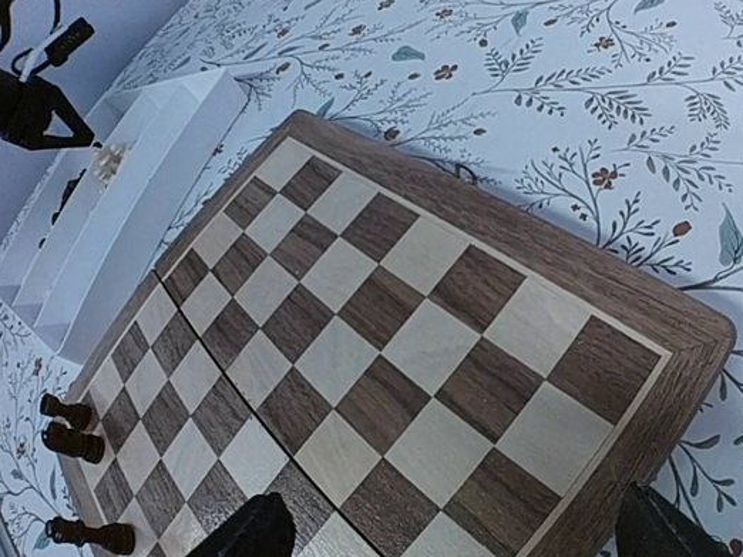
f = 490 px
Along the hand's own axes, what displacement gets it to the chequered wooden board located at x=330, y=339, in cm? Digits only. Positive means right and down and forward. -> [-5.0, 2.7, 11.1]
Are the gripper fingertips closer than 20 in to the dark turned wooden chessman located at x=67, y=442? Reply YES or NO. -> YES.
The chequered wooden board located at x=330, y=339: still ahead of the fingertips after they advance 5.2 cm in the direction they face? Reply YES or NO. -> YES.
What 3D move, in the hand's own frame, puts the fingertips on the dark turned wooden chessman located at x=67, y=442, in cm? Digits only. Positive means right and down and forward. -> [-20.7, 8.1, 7.9]
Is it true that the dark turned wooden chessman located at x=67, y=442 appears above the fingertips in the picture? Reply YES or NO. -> YES.
